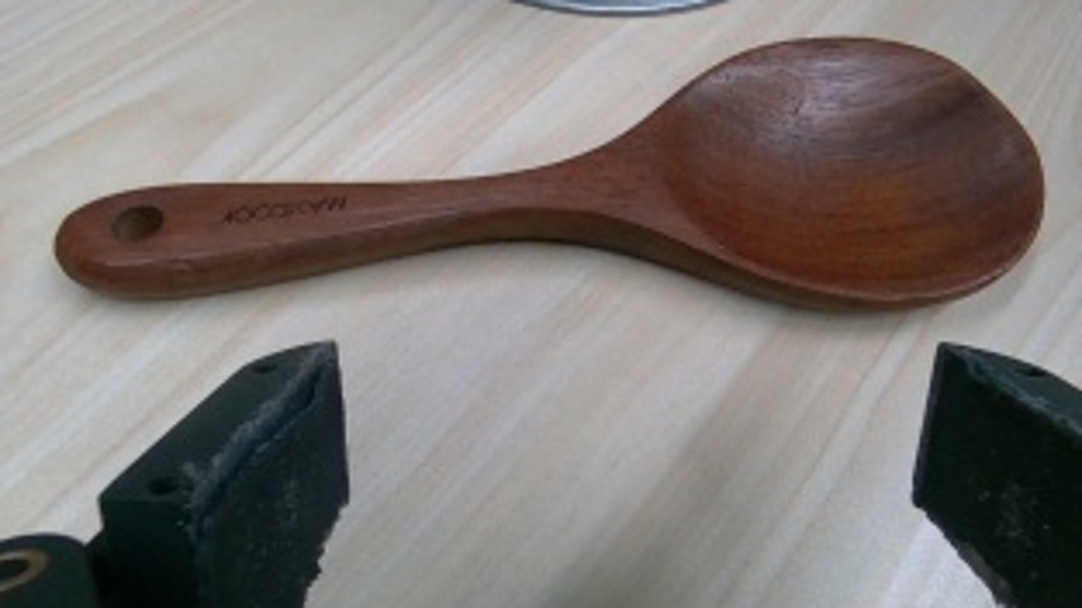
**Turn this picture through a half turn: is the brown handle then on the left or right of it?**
right

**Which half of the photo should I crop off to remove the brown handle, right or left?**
left

